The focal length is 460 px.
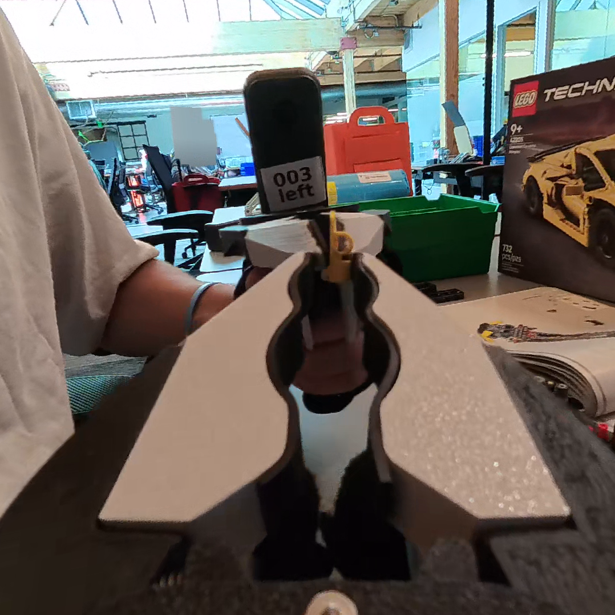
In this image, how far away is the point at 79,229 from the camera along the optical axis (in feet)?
1.302

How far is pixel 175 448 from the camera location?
0.248 feet

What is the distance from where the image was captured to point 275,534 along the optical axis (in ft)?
0.754

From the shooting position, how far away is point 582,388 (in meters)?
0.300

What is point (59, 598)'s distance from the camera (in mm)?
58

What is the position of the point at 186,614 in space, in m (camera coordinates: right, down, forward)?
(-0.013, 0.033, 0.051)

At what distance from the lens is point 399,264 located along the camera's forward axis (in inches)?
15.40

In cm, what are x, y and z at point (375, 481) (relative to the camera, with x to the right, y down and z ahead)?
(4.1, 10.0, 26.1)

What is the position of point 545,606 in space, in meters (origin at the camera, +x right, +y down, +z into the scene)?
(0.027, 0.033, 0.049)

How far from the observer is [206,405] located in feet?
0.273

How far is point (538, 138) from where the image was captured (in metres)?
0.555

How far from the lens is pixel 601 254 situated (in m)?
0.503
